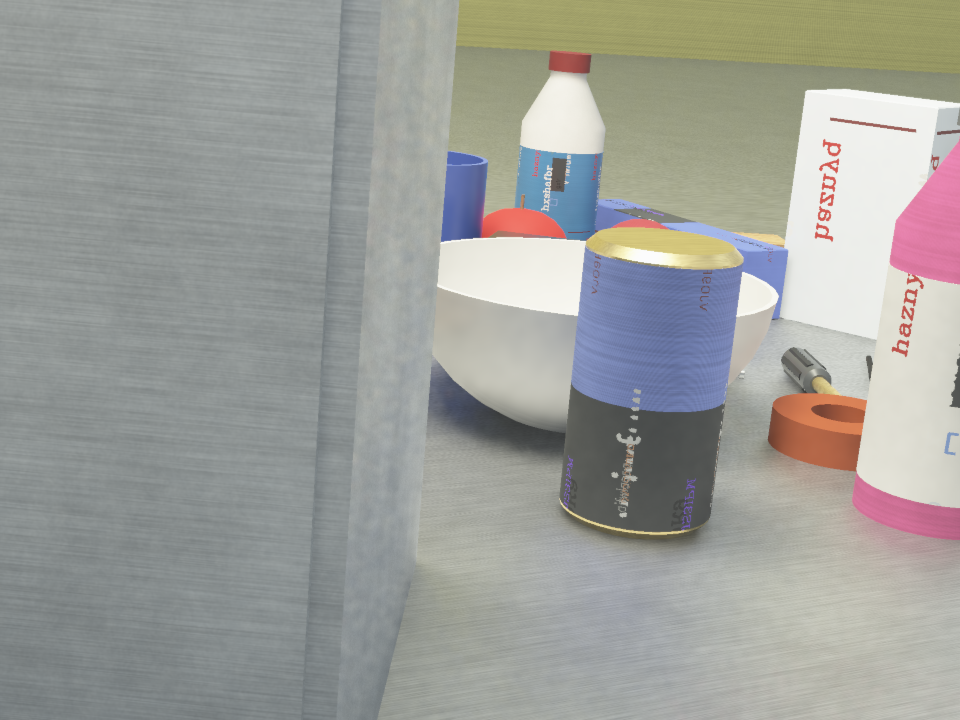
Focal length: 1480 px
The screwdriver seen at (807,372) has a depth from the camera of 0.857 m.
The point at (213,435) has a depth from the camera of 0.319 m.
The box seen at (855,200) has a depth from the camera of 1.008 m.
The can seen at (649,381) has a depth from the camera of 0.600 m.
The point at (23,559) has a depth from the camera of 0.329 m.
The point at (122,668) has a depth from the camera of 0.335 m.
